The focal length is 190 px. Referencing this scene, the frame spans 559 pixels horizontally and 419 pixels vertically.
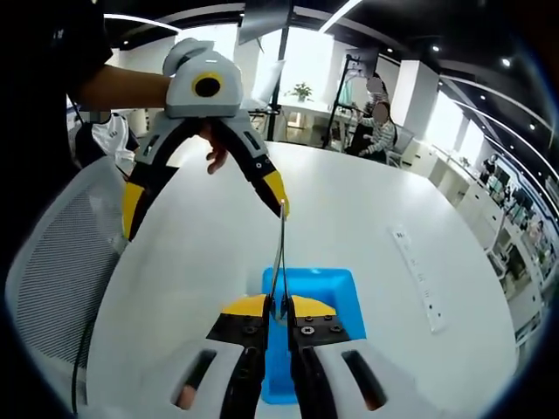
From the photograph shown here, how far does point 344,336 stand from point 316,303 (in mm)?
34

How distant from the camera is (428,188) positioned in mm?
700

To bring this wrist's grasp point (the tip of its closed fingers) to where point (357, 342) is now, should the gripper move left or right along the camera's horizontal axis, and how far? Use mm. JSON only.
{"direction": "right", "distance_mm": 26}

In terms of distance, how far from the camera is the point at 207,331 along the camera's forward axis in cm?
19.0

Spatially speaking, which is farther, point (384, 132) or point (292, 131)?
point (292, 131)

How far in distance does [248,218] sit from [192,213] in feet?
0.386

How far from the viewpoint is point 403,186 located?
0.631m

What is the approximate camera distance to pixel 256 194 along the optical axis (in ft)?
1.403

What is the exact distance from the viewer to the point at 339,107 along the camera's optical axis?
179.1 centimetres

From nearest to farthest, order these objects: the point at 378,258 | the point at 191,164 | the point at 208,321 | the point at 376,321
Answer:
the point at 208,321 < the point at 376,321 < the point at 378,258 < the point at 191,164

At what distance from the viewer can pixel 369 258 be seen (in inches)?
12.85

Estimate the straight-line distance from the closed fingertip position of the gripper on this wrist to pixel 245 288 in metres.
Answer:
0.145

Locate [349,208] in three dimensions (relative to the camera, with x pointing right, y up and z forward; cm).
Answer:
(17.5, 1.4, 44.6)

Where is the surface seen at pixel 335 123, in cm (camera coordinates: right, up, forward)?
(69.8, 114.0, 207.1)

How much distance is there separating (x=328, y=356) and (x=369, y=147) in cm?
219.5

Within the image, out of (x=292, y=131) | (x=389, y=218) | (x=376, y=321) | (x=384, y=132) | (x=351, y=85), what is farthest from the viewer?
(x=292, y=131)

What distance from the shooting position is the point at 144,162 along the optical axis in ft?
0.418

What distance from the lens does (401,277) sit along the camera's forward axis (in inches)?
11.72

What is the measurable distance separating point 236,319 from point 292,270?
158 mm

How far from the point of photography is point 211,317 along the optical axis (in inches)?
8.15

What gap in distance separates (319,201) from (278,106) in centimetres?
69.7

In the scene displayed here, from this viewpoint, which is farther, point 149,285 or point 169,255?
point 169,255

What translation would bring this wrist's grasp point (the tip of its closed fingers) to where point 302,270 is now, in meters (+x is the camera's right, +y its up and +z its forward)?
(0.024, -0.011, 0.104)

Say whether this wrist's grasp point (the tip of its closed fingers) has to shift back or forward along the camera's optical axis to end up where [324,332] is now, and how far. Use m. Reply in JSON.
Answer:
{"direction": "back", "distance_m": 0.057}

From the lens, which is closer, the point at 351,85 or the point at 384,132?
the point at 351,85

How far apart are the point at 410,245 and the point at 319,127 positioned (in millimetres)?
2575

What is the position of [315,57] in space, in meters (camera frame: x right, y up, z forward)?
(0.712, 3.177, 2.702)
